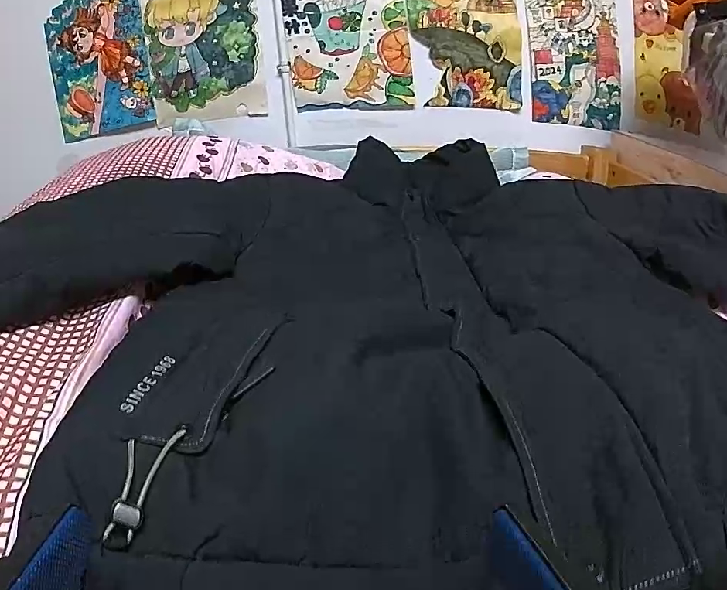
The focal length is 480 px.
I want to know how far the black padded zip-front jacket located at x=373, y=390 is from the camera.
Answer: 208 millimetres
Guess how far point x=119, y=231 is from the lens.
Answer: 375 millimetres
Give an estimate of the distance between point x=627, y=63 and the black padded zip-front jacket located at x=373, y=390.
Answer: 1190 millimetres
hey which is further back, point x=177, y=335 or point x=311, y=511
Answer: point x=177, y=335
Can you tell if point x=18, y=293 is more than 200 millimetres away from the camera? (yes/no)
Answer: yes
